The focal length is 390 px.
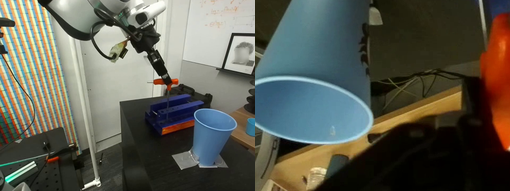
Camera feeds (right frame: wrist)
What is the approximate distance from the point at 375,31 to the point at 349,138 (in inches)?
5.31

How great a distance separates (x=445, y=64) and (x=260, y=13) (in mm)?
196

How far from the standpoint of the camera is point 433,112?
38.90 inches

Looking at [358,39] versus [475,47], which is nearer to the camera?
[358,39]

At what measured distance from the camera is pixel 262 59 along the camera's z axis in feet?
0.893

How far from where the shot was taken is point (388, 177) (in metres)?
0.100

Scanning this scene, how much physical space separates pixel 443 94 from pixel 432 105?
4.1 centimetres

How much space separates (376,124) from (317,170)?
0.398m

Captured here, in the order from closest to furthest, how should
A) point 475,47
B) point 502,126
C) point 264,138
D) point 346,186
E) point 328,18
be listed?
point 346,186 < point 502,126 < point 328,18 < point 475,47 < point 264,138

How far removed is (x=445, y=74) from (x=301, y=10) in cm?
159.0

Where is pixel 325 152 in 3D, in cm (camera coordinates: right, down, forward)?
(-17.4, 17.8, 126.5)

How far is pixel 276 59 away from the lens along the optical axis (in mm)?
258

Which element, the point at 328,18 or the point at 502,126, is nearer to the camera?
the point at 502,126

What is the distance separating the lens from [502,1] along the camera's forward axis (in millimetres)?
243

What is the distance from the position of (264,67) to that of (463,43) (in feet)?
0.694

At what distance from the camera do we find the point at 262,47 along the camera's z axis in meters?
1.924

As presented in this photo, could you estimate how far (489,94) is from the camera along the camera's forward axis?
14.7 centimetres

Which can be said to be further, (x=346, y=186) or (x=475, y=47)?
(x=475, y=47)

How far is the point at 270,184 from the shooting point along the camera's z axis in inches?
58.68

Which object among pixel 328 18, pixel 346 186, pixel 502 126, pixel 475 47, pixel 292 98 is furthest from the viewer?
pixel 475 47

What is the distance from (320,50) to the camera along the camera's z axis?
0.259m

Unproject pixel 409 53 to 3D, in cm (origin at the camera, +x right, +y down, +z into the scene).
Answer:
(3.0, -4.6, 42.2)

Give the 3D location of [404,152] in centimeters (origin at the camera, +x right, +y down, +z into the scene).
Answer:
(0.6, 1.6, 10.9)
